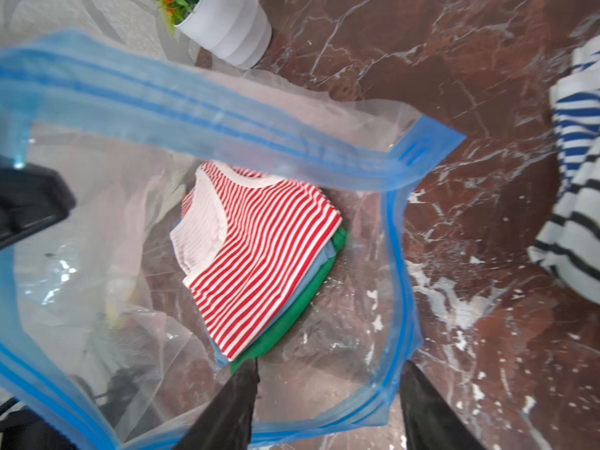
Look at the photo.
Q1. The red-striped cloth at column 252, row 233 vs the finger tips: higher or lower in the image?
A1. Higher.

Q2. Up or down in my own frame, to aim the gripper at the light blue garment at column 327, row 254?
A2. Down.

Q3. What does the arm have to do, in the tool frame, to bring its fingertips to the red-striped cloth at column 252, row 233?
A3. Left 0.089 m, then down 0.053 m, then forward 0.202 m.

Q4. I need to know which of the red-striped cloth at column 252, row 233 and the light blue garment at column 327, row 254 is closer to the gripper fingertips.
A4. The light blue garment.

